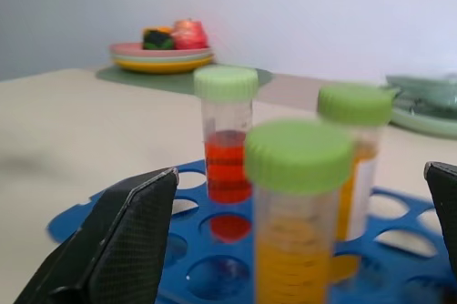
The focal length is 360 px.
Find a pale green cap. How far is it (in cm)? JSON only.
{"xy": [295, 156], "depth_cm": 10.6}
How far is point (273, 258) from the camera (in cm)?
12.6
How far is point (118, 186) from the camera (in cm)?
8.0
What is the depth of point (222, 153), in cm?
20.2
